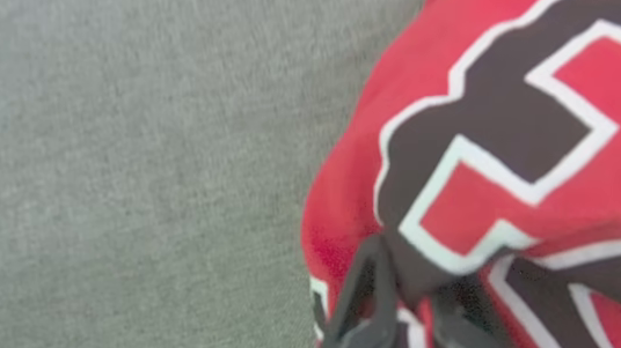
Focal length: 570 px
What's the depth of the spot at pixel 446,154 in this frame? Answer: 9.2 centimetres
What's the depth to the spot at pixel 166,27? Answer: 20.6 centimetres
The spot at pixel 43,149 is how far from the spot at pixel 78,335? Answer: 6.2 centimetres
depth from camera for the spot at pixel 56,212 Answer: 19.3 centimetres
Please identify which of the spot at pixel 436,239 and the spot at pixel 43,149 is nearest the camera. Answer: the spot at pixel 436,239
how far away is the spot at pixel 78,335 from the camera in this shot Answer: 18.0 centimetres
